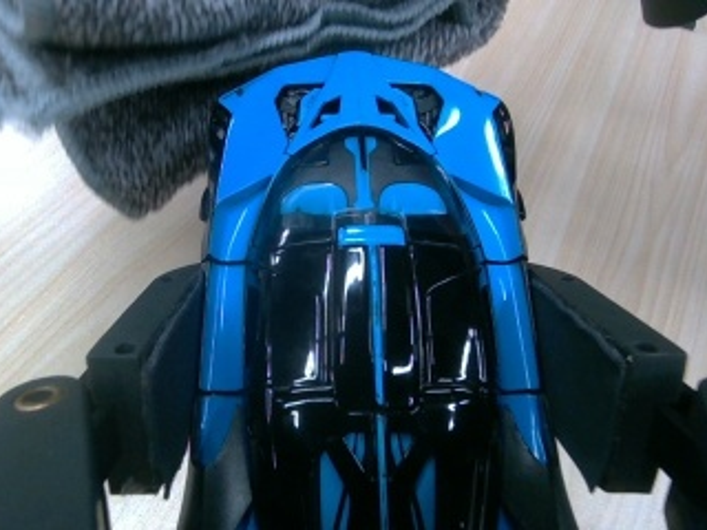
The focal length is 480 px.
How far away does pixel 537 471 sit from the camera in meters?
0.08

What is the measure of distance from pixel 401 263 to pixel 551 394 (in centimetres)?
3.4

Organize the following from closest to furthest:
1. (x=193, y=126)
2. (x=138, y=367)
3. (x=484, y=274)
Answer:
(x=138, y=367) → (x=484, y=274) → (x=193, y=126)

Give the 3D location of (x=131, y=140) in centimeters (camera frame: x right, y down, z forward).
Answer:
(-6.2, -3.5, 12.8)

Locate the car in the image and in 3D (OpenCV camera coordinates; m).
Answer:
(367,274), at (0.002, 0.002, 0.081)

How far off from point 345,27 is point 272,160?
0.207ft

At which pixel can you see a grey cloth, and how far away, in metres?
(146, 76), 0.115 metres

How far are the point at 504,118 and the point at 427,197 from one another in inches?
1.04

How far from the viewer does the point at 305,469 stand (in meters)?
0.07

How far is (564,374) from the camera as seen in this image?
0.260 feet

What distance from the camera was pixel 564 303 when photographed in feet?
0.26

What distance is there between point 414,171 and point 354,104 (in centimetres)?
1.9

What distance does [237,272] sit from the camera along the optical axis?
0.08 meters

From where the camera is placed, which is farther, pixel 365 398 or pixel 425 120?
pixel 425 120

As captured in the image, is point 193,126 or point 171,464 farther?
point 193,126

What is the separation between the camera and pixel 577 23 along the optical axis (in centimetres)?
33.8

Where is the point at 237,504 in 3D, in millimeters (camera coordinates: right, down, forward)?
(-18, 36, 71)

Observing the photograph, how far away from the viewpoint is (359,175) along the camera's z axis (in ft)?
0.30

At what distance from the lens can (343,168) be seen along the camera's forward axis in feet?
0.30
